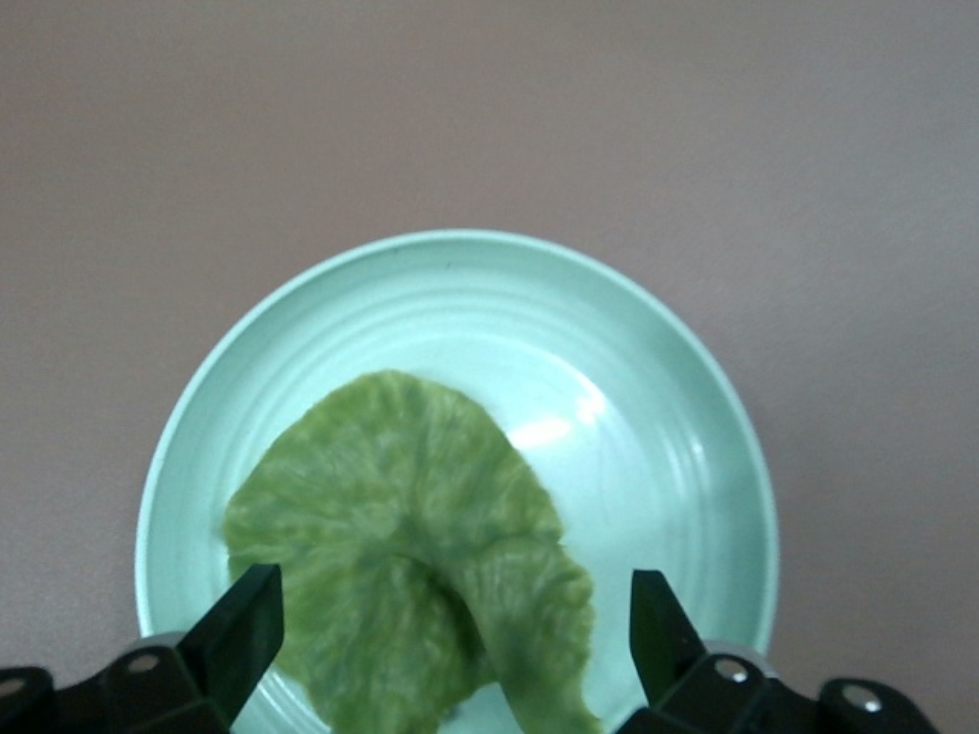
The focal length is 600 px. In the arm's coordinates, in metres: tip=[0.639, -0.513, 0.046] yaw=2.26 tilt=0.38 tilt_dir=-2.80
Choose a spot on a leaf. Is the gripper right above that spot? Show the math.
Leaf: at (413, 551)
Where the gripper would land: (452, 590)
Error right in the image ≈ -0.012 m
Error up in the image ≈ 0.012 m
Image right, in the arm's axes = (cos(yaw), sin(yaw)) = (cos(2.26), sin(2.26)) = (-0.636, 0.772)
Image up, in the arm's axes = (-sin(yaw), cos(yaw)) = (-0.772, -0.636)
Move = error right × image right + error up × image up = -0.012 × (-0.636, 0.772) + 0.012 × (-0.772, -0.636) = (-0.002, -0.017) m
Target = tip + move = (0.639, -0.513) + (-0.002, -0.017) = (0.637, -0.530) m
Distance to move = √((-0.002)² + (-0.017)²) = 0.017 m
Lined up (within 0.02 m)? 0.017 < 0.02, so yes
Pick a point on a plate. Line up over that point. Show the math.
Plate: at (644, 383)
Where the gripper would land: (452, 590)
Error right in the image ≈ 0.072 m
Error up in the image ≈ 0.070 m
Image right, in the arm's axes = (cos(yaw), sin(yaw)) = (cos(2.26), sin(2.26)) = (-0.636, 0.772)
Image up, in the arm's axes = (-sin(yaw), cos(yaw)) = (-0.772, -0.636)
Move = error right × image right + error up × image up = 0.072 × (-0.636, 0.772) + 0.070 × (-0.772, -0.636) = (-0.100, 0.011) m
Target = tip + move = (0.639, -0.513) + (-0.100, 0.011) = (0.539, -0.502) m
Distance to move = √((-0.100)² + 0.011²) = 0.101 m
Lined up before the move (within 0.02 m)? 0.101 ≥ 0.02, so no
